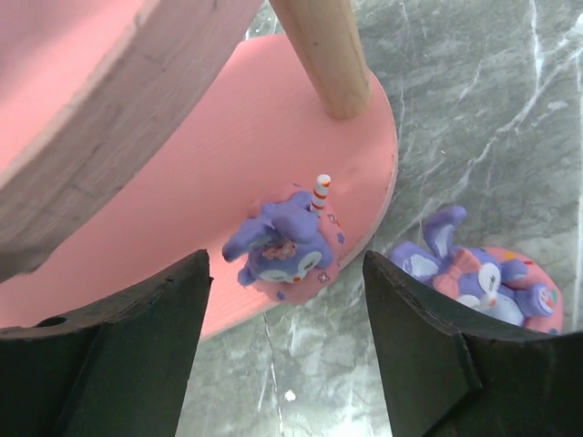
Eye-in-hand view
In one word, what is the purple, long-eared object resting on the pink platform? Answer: Toy
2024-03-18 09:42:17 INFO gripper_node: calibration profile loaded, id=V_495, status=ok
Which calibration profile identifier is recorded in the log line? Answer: The identifier is V_495.
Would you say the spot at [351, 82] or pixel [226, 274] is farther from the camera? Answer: pixel [226, 274]
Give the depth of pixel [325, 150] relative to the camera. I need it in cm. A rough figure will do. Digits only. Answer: 21
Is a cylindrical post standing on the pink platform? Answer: Yes, a cylindrical post stands on the pink platform.
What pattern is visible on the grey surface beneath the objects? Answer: The grey surface has a marble-like pattern with pale veins.
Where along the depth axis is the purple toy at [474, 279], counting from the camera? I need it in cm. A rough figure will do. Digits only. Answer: 15
